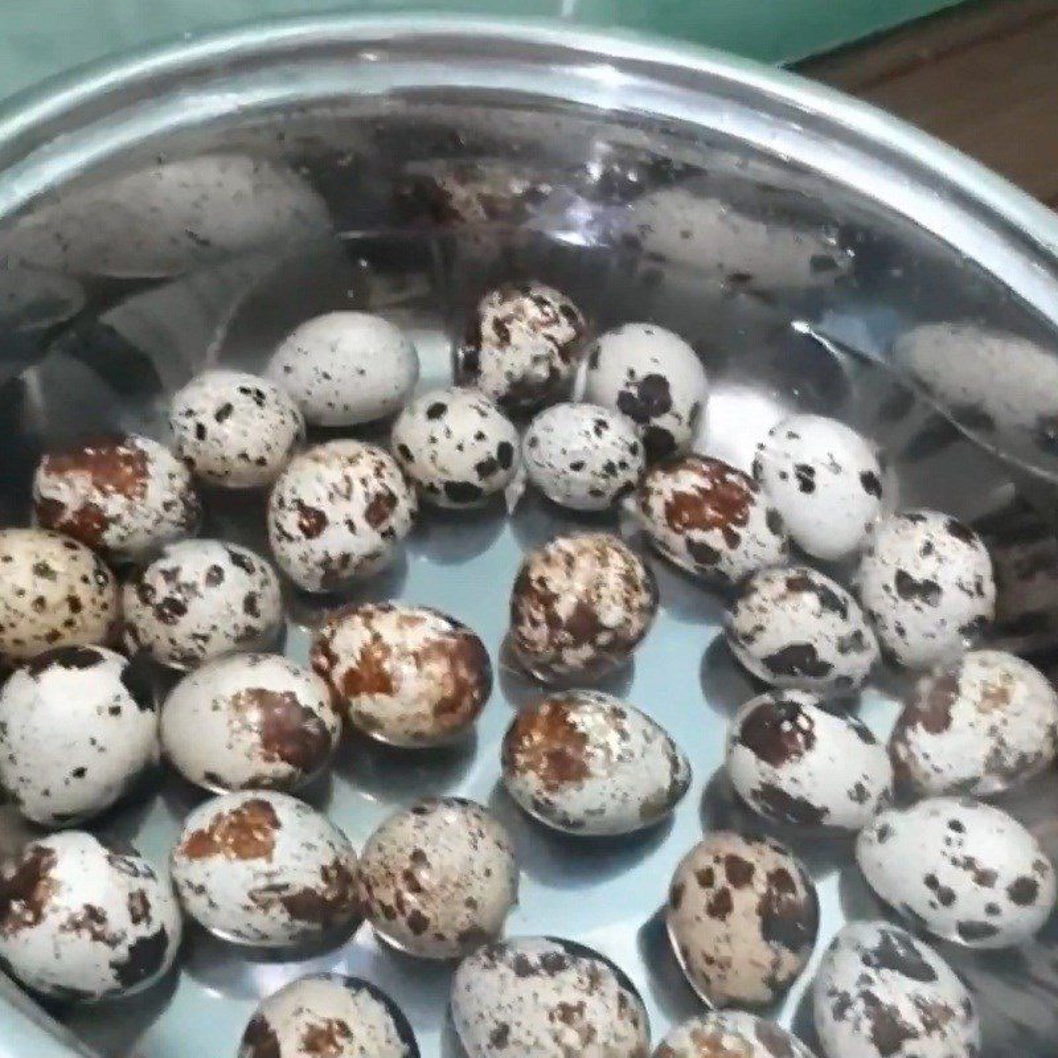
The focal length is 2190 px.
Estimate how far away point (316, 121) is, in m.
0.435
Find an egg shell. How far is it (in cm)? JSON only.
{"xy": [265, 870], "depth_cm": 37.0}
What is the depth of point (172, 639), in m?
0.403
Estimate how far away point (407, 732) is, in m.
0.402
